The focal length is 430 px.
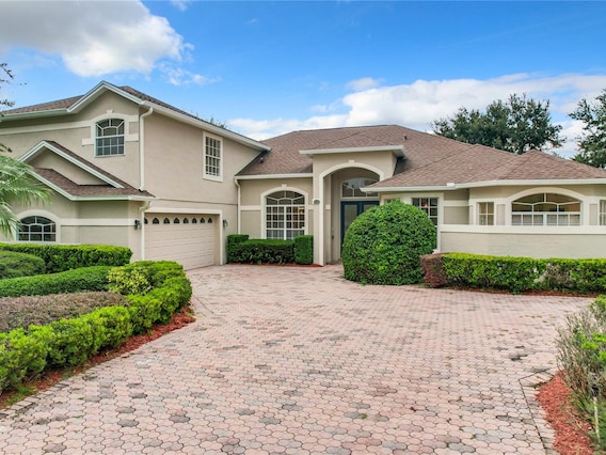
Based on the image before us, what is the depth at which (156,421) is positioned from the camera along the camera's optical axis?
3991 mm

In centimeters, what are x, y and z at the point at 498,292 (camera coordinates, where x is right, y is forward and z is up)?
(512, 1120, -169)

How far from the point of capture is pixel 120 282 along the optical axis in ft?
28.6

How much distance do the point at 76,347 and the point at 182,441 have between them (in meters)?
2.45

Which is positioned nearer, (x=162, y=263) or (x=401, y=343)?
(x=401, y=343)

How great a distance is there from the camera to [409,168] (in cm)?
1717

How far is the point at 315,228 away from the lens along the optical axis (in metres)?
17.2

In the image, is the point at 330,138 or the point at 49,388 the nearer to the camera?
the point at 49,388

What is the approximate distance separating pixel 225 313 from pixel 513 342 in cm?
525

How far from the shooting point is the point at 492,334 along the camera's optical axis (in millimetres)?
7160

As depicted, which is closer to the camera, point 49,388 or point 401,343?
point 49,388

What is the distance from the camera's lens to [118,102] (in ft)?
44.9

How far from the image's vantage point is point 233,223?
61.0ft

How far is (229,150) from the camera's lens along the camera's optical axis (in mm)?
18227

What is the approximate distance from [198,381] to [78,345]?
1678 mm

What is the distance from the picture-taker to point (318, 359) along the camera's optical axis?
582cm

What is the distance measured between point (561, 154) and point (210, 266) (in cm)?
2855

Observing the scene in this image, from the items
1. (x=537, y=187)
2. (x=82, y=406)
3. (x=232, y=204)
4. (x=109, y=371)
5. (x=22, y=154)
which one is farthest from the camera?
(x=232, y=204)

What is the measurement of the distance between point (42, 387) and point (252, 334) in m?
3.07

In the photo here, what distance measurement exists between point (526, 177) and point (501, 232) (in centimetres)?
189

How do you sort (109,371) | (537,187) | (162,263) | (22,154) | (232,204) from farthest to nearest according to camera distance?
1. (232,204)
2. (22,154)
3. (537,187)
4. (162,263)
5. (109,371)

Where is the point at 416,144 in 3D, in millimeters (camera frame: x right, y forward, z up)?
(5148, 19403, 3746)

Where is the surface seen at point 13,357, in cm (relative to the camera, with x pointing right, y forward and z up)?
(-302, 445, -135)
